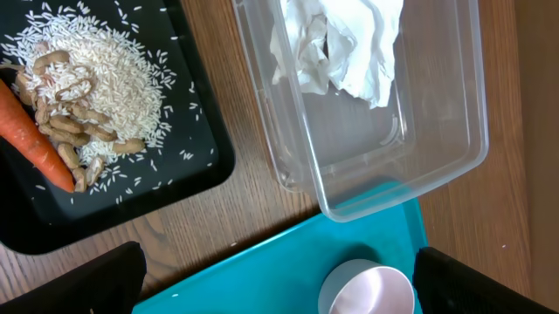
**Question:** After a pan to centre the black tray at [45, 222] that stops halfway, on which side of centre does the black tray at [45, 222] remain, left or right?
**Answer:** Left.

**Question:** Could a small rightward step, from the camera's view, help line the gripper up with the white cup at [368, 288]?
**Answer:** Yes.

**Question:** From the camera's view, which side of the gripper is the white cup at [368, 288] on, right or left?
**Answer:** Right.

